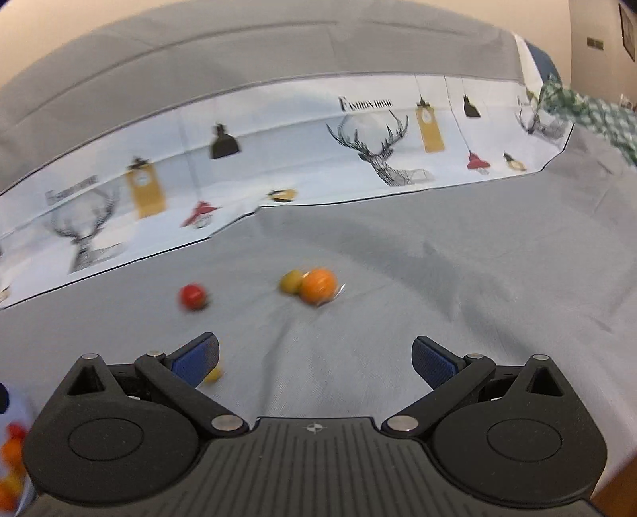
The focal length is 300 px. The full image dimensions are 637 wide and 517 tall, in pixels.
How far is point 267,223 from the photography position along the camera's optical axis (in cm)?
41.8

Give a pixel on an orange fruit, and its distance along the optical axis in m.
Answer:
(317, 291), 0.297 m

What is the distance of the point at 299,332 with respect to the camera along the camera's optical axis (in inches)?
10.94

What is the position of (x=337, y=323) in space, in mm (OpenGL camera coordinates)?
(21, -54, -284)

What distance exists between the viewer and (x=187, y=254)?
39.7 cm

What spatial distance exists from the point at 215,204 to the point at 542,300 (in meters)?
0.502

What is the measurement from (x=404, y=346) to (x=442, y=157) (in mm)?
509

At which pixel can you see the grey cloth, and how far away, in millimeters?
(438, 278), 305 millimeters

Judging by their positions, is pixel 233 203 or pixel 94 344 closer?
pixel 94 344

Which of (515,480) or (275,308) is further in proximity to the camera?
(275,308)

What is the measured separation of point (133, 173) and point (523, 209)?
0.712 meters

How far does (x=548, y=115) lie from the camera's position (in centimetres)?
59.7

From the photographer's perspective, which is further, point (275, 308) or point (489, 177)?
point (489, 177)

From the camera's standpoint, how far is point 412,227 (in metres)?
0.402

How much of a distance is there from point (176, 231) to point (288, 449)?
0.467 m

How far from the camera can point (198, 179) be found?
0.500 meters

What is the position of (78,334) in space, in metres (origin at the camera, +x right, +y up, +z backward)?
(-0.301, -0.086, -0.282)

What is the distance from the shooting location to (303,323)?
28.6 cm

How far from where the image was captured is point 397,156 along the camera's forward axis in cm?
58.0
